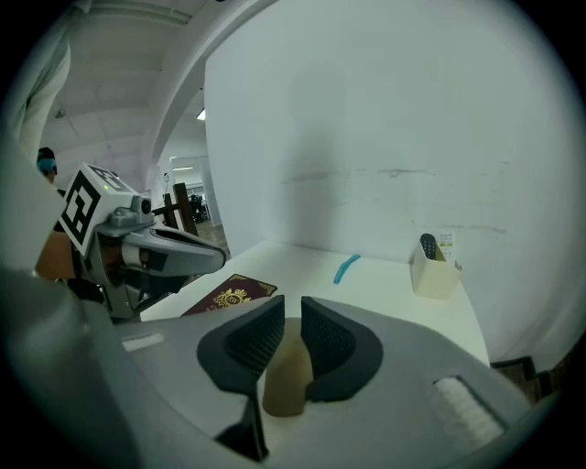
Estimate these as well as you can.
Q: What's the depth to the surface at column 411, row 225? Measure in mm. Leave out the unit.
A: 332
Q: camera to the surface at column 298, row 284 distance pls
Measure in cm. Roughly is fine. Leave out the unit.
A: 37
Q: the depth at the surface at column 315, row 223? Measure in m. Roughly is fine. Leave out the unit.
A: 0.51
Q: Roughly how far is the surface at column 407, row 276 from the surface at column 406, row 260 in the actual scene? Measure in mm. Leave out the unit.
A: 71
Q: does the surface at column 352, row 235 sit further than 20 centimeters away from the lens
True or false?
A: true
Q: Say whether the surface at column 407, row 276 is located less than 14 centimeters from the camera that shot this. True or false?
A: false
